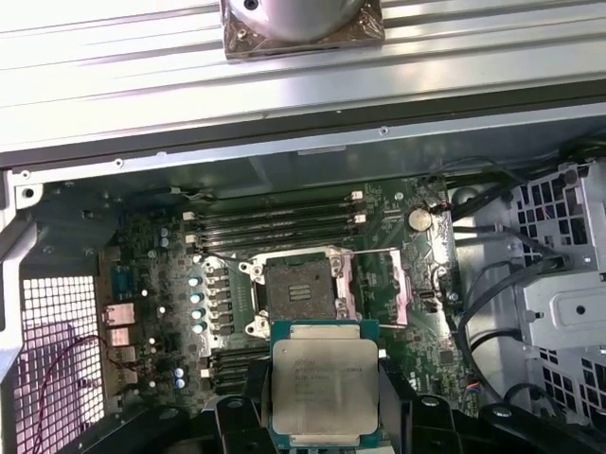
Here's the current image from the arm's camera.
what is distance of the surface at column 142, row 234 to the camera approx. 34.1 centimetres
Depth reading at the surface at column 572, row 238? approx. 27.3 centimetres
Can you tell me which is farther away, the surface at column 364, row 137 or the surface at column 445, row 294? the surface at column 445, row 294
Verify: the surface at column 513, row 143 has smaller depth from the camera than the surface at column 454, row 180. yes
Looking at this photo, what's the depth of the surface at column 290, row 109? approx. 37.3 centimetres
